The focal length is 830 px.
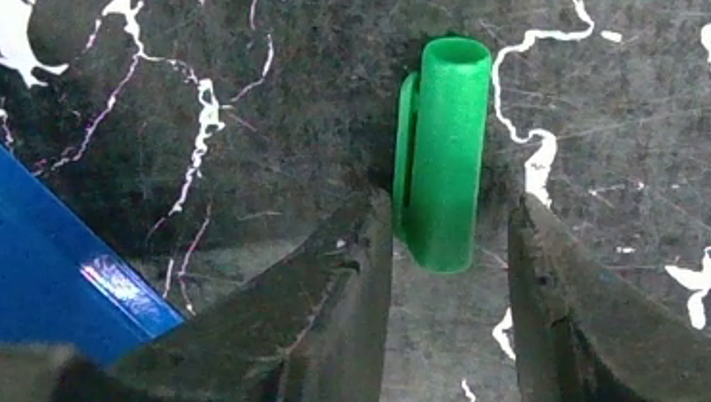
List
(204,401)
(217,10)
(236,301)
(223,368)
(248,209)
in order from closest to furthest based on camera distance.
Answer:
1. (204,401)
2. (223,368)
3. (236,301)
4. (217,10)
5. (248,209)

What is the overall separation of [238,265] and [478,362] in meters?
0.06

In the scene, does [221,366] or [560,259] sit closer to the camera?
[221,366]

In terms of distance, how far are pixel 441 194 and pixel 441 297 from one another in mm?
37

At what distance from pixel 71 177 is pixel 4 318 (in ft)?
0.09

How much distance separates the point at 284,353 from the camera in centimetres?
7.7

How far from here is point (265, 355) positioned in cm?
7.7

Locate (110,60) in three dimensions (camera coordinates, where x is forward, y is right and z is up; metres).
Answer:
(0.131, -0.037, 0.022)

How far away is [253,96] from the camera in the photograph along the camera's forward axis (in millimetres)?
136

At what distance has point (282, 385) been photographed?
0.217ft

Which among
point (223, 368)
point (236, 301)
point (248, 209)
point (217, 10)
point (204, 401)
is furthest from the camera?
point (248, 209)

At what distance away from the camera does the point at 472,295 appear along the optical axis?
6.57 inches

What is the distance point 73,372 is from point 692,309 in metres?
0.16

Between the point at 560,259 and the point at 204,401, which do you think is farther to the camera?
the point at 560,259

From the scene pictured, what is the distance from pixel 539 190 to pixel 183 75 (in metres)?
0.07

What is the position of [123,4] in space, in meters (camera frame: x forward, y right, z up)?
(0.125, -0.034, 0.029)

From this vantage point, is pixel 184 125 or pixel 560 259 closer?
pixel 560 259

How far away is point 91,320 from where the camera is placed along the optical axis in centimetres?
14.4

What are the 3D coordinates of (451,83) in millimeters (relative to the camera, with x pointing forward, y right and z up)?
(126, 15, 18)

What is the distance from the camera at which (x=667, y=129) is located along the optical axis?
0.14 meters

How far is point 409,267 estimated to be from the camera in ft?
0.53

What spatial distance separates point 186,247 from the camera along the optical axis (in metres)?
0.15

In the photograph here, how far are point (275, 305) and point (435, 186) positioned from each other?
1.98 inches
